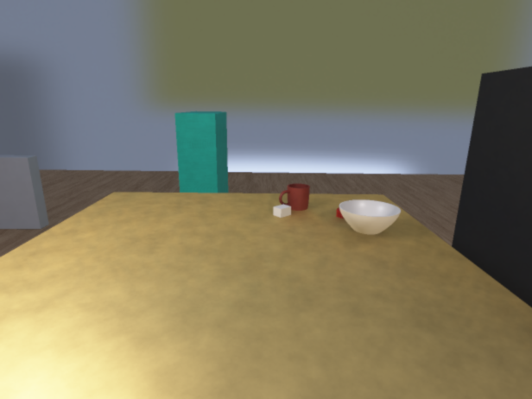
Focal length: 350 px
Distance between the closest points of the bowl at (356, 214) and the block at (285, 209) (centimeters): 17.1
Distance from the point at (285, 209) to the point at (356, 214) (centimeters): 25.8
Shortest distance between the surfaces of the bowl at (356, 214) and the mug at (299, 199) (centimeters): 16.0
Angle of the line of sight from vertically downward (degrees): 75
